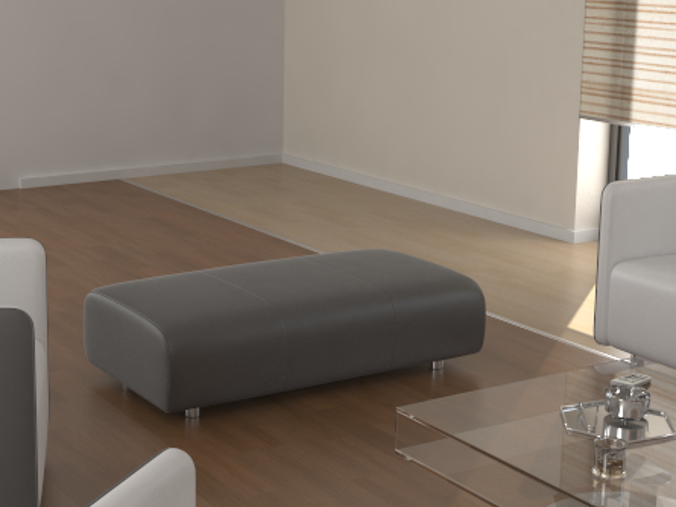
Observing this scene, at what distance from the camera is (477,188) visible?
7492 millimetres

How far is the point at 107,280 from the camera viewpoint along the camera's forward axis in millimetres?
5992

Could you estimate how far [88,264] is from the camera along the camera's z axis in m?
6.25

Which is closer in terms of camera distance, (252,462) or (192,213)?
(252,462)

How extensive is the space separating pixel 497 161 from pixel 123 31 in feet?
8.20

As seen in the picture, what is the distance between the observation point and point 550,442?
3450mm

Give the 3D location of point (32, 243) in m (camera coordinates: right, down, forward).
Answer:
(-0.89, -0.03, 3.87)

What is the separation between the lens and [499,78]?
7.24 metres

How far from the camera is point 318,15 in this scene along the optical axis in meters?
8.54

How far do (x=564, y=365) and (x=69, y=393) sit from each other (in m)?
1.79

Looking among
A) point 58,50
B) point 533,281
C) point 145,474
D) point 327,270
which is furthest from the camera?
point 58,50

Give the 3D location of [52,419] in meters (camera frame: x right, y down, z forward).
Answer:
(-0.92, 0.54, 4.30)

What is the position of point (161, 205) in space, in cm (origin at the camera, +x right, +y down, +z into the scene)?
(-100, -27, 761)

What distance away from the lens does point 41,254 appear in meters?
3.88

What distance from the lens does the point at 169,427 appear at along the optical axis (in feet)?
14.0

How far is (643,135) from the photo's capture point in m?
6.81

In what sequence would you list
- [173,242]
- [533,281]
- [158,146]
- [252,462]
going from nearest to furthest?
[252,462] < [533,281] < [173,242] < [158,146]

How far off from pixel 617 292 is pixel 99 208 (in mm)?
3462

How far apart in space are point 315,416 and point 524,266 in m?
2.28

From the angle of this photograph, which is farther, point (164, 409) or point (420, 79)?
point (420, 79)

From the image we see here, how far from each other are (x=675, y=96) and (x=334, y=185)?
2.56 meters

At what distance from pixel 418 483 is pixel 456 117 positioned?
3.93 metres

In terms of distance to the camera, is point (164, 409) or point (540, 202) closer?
point (164, 409)
